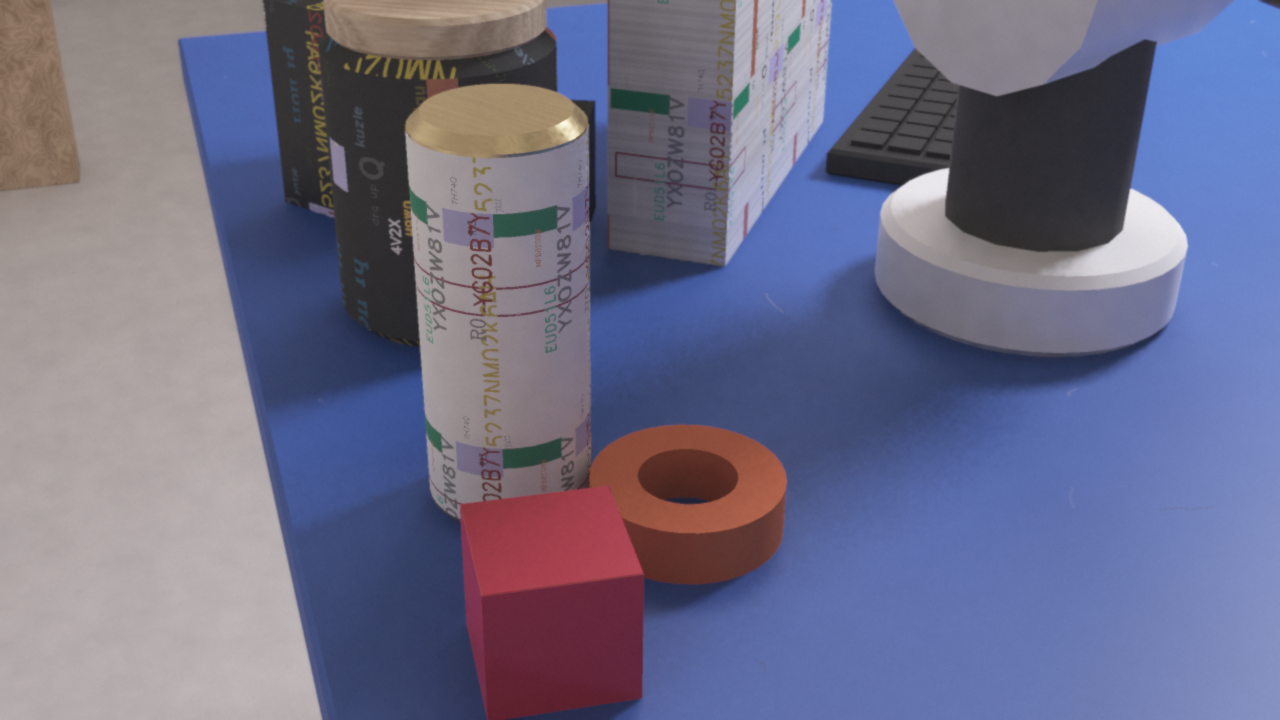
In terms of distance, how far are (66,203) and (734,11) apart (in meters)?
2.60

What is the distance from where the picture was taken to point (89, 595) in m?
1.85

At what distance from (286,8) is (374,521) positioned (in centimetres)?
28.0

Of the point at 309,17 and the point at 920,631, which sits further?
the point at 309,17

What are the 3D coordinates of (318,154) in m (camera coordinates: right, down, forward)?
(-0.147, -0.094, 0.685)

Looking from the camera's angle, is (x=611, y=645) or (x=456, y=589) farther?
(x=456, y=589)

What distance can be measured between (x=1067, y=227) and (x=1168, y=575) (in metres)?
0.17

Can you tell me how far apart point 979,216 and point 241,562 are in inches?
58.98

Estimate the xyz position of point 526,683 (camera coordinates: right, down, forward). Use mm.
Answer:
(-30, 86, 399)

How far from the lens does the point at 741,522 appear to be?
1.484ft

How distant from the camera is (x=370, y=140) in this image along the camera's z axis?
0.55 metres

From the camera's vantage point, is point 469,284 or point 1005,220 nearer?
point 469,284

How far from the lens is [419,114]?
16.89 inches

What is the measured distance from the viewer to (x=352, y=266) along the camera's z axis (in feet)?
1.91

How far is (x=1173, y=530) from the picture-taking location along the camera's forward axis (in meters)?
0.48

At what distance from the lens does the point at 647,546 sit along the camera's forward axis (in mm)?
453

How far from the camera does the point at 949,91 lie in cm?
81.4
